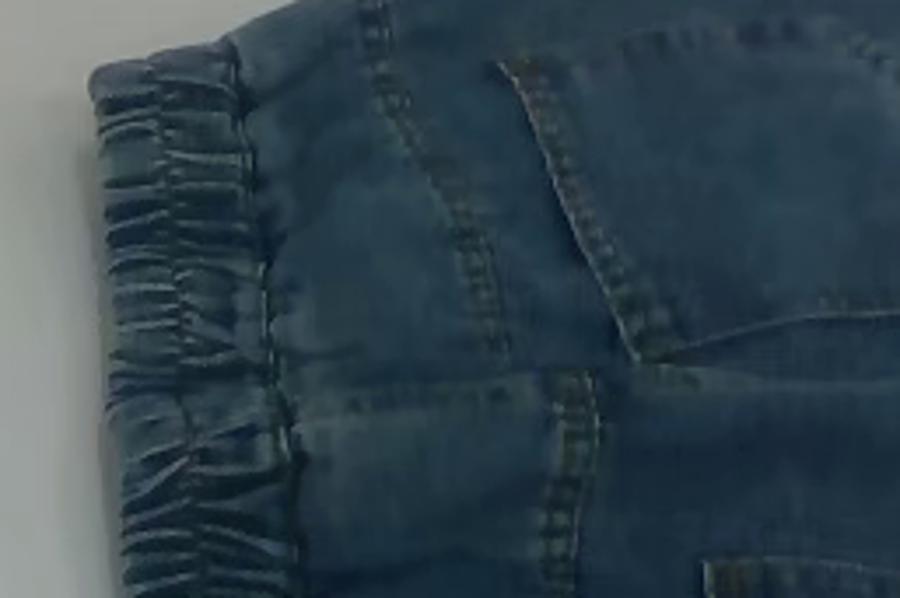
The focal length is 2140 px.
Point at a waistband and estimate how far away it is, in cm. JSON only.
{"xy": [208, 473], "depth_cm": 49.8}
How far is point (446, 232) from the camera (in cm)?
55.1
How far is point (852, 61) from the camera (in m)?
0.602
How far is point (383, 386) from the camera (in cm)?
51.9
